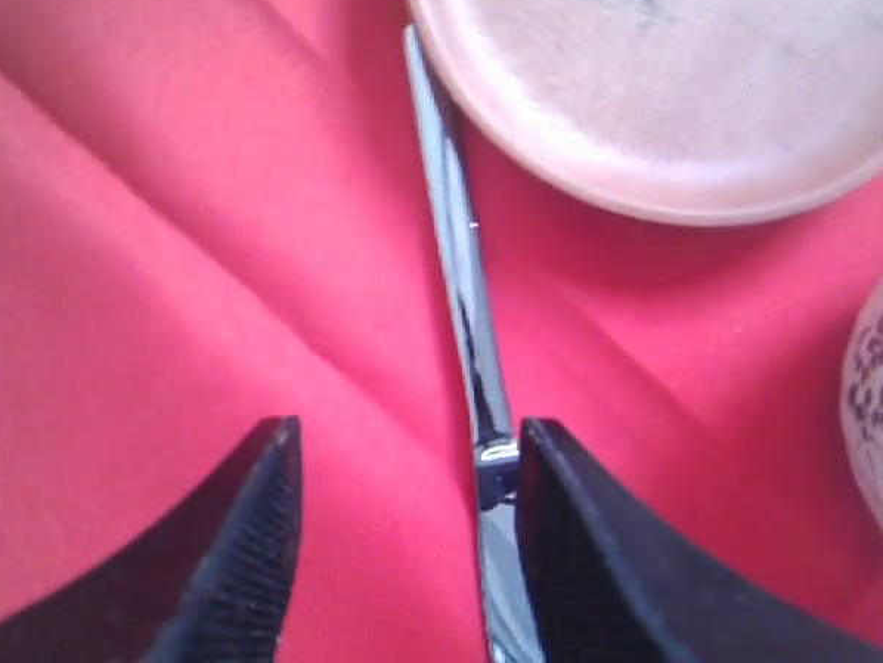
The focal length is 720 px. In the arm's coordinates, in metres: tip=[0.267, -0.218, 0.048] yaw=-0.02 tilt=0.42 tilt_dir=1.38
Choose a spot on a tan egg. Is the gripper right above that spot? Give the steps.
Tan egg: at (861, 389)
Spot straight below the gripper: (395, 416)
Error right in the picture ≈ 0.099 m
Error up in the picture ≈ 0.010 m
Picture right, in the arm's axes = (cos(yaw), sin(yaw)) = (cos(-0.02), sin(-0.02)) = (1.000, -0.020)
Picture up, in the arm's axes = (-sin(yaw), cos(yaw)) = (0.020, 1.000)
Move = error right × picture right + error up × picture up = 0.099 × (1.000, -0.020) + 0.010 × (0.020, 1.000) = (0.099, 0.008) m
Target = tip + move = (0.267, -0.218) + (0.099, 0.008) = (0.366, -0.210) m
Length of the move = √(0.099² + 0.008²) = 0.099 m
Lined up (within 0.02 m)? 0.099 ≥ 0.02, so no
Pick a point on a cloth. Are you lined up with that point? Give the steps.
Cloth: at (189, 248)
Spot straight below the gripper: (395, 416)
Error right in the picture ≈ -0.051 m
Error up in the picture ≈ 0.041 m
Picture right, in the arm's axes = (cos(yaw), sin(yaw)) = (cos(-0.02), sin(-0.02)) = (1.000, -0.020)
Picture up, in the arm's axes = (-sin(yaw), cos(yaw)) = (0.020, 1.000)
Move = error right × picture right + error up × picture up = -0.051 × (1.000, -0.020) + 0.041 × (0.020, 1.000) = (-0.050, 0.042) m
Target = tip + move = (0.267, -0.218) + (-0.050, 0.042) = (0.217, -0.176) m
Length of the move = √((-0.050)² + 0.042²) = 0.065 m
Lined up (within 0.02 m)? 0.065 ≥ 0.02, so no
